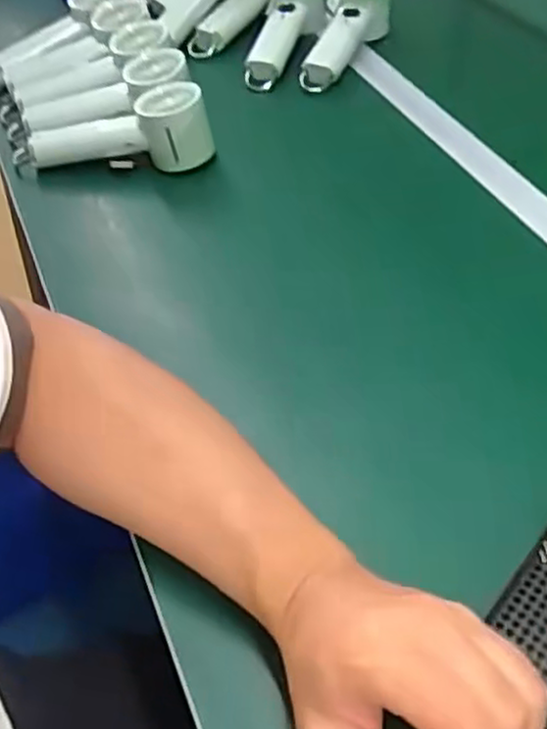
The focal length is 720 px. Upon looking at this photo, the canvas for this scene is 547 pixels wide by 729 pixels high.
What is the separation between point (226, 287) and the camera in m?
0.712

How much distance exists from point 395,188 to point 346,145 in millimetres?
85

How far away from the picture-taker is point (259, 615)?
38.3 centimetres

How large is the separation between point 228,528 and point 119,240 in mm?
415

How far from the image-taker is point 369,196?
695 millimetres

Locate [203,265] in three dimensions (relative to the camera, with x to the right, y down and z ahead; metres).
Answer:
(-0.070, -0.099, 0.715)

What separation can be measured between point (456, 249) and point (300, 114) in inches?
9.90

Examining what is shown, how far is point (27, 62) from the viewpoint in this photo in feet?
2.550

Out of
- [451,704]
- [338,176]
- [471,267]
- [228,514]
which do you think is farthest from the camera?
[338,176]

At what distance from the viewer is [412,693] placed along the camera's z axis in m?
0.294

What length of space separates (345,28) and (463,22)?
0.249 metres

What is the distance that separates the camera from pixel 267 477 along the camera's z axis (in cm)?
40.9

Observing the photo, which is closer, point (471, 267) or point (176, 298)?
point (471, 267)

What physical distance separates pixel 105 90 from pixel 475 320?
1.384ft

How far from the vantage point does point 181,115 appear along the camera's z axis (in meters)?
0.649

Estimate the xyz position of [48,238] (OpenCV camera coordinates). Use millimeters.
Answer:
(-225, -126, 720)

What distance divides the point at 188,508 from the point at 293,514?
0.058 metres

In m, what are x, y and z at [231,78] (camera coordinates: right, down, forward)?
(-0.046, -0.314, 0.779)

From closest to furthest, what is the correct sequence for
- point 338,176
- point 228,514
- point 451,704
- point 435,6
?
1. point 451,704
2. point 228,514
3. point 338,176
4. point 435,6

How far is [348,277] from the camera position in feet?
2.243

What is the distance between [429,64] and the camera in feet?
3.467

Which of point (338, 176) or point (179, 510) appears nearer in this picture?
point (179, 510)

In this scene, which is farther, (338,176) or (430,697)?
(338,176)
